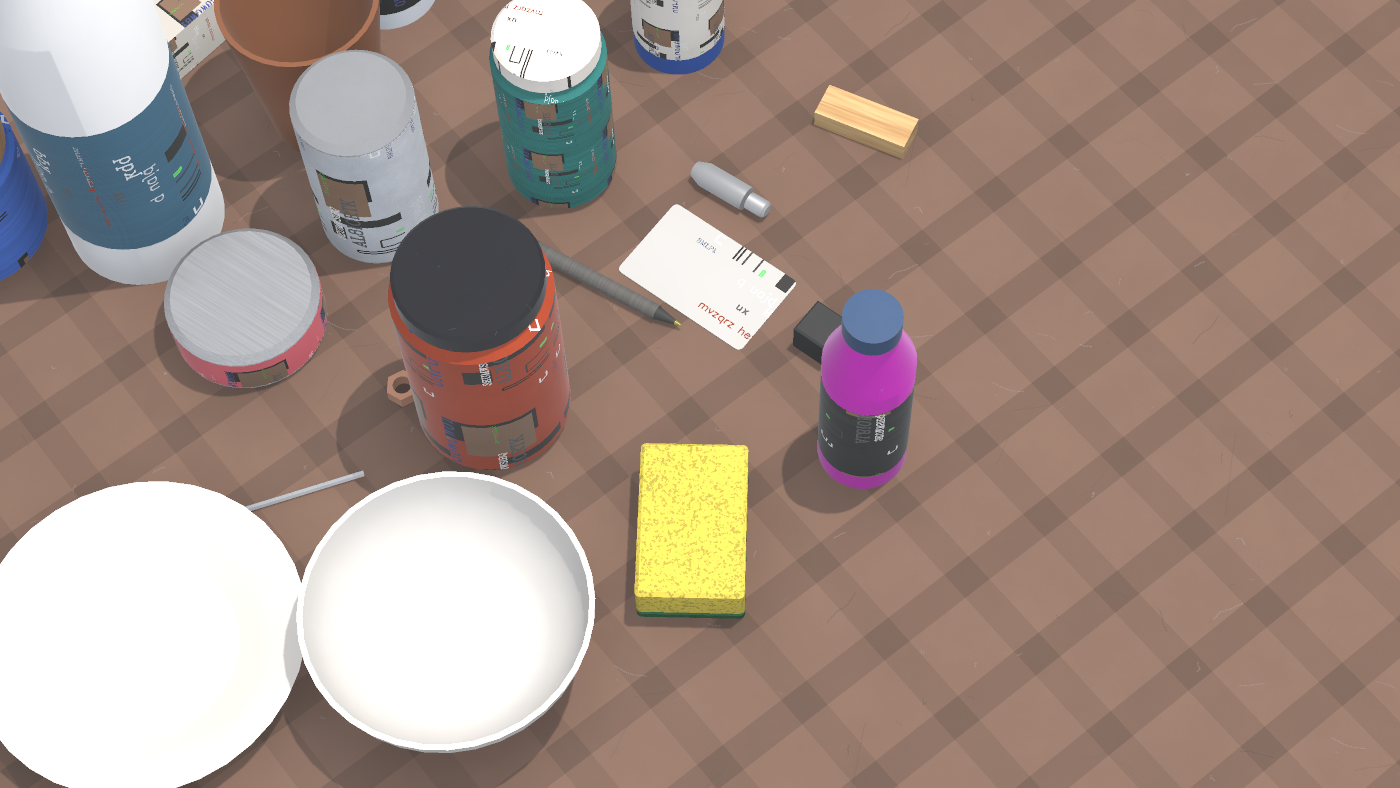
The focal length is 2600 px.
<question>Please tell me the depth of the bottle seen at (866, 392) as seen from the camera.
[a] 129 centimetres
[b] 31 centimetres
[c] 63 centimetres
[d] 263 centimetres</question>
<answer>[a]</answer>
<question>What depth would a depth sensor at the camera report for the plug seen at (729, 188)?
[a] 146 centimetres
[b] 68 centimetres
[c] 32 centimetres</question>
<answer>[a]</answer>
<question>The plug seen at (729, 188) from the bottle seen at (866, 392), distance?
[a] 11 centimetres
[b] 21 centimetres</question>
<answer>[b]</answer>
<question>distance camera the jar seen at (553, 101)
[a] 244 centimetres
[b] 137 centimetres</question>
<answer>[b]</answer>
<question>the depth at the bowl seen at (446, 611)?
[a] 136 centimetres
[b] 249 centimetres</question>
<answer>[a]</answer>
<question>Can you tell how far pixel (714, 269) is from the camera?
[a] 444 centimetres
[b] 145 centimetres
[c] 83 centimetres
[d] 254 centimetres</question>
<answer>[b]</answer>
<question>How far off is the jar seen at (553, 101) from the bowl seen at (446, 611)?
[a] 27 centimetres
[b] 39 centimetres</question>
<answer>[a]</answer>
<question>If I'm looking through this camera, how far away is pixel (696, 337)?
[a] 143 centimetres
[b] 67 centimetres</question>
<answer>[a]</answer>
